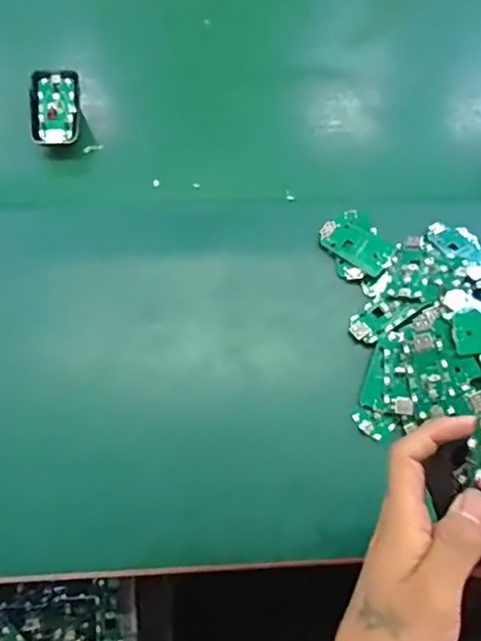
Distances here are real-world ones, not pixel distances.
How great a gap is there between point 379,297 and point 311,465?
0.489 ft

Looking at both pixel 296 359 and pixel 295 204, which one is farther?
pixel 295 204

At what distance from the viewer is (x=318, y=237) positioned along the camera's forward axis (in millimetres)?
488

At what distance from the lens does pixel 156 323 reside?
0.469 meters

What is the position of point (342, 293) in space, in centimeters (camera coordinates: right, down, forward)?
(8.6, -2.2, 47.3)

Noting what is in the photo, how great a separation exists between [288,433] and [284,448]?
0.012 m

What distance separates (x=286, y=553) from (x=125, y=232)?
0.978 ft

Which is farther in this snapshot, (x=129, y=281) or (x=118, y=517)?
(x=129, y=281)

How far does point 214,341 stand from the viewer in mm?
460

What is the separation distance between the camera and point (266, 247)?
0.491m

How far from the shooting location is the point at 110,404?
44.3cm

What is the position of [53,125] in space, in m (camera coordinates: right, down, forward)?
(-0.171, -0.177, 0.514)

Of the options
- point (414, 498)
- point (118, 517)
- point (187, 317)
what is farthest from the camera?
point (187, 317)

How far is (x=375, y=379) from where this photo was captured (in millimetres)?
439

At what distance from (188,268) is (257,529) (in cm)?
22.0

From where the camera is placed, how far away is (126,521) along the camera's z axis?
16.31 inches

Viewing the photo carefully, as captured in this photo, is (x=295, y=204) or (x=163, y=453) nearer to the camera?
(x=163, y=453)

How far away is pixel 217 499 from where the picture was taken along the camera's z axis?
1.385ft

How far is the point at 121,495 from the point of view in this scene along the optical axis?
42.0 cm

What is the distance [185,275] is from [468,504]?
290 millimetres

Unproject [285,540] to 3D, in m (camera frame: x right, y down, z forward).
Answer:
(0.033, 0.163, 0.408)

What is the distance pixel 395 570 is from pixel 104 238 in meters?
0.358

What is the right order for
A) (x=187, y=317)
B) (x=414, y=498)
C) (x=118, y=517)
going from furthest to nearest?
(x=187, y=317) → (x=118, y=517) → (x=414, y=498)
